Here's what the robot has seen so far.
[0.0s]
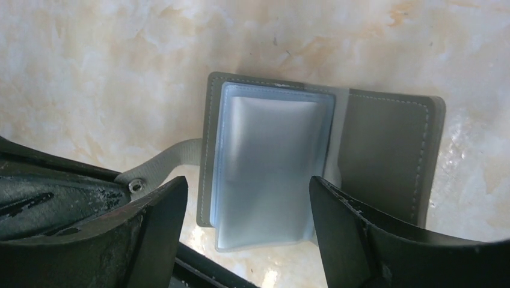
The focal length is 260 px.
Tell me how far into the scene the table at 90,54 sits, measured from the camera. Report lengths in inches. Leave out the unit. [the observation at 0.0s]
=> 9.1
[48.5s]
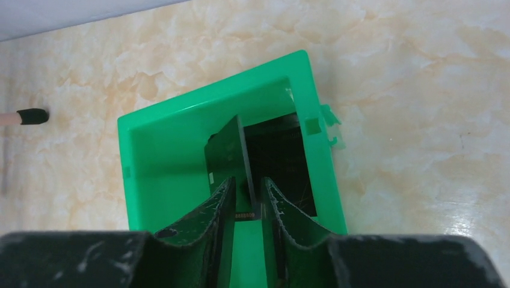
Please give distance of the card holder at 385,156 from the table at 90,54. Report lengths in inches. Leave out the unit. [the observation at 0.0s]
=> 9.9
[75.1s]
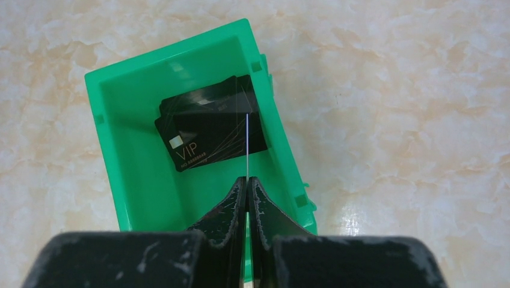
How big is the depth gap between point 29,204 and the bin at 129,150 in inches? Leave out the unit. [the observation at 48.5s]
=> 6.8
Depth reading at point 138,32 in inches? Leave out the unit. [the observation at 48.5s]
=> 10.5
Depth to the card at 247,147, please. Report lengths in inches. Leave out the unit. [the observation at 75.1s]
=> 8.6
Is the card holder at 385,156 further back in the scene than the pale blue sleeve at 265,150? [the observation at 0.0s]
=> no
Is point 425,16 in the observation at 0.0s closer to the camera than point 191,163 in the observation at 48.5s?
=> yes
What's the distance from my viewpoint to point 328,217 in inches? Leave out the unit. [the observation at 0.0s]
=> 4.4
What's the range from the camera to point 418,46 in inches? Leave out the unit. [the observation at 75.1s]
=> 9.3
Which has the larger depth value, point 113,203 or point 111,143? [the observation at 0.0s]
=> point 111,143
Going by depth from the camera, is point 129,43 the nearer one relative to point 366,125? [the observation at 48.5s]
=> no
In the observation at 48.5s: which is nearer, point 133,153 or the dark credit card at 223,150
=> point 133,153
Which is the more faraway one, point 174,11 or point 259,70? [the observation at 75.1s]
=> point 174,11
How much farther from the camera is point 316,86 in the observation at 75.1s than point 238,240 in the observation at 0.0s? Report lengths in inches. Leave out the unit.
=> 3.5
